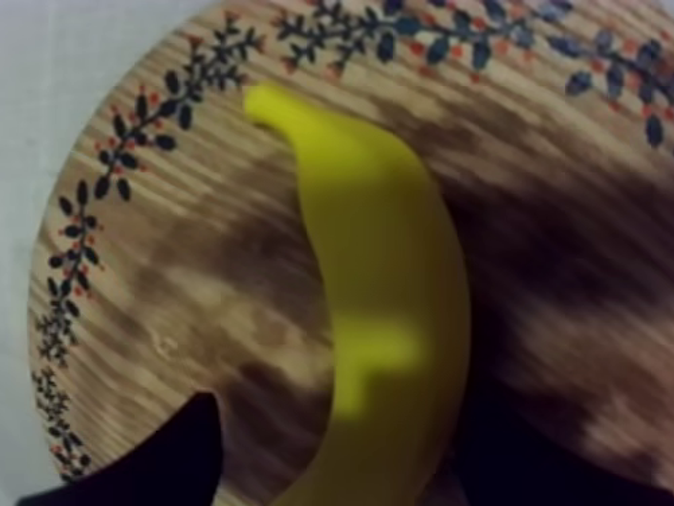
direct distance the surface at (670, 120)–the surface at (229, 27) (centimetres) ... 14
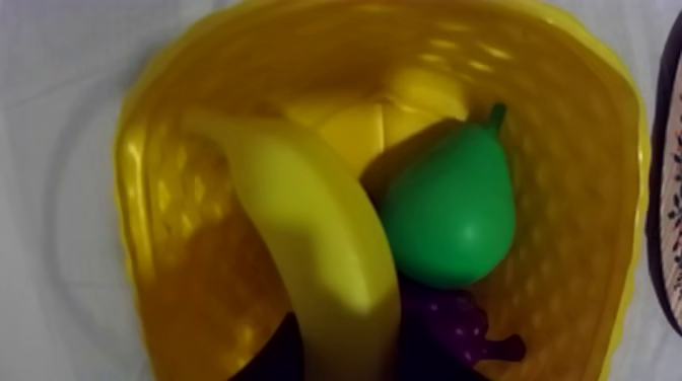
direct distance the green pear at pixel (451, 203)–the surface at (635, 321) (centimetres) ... 21
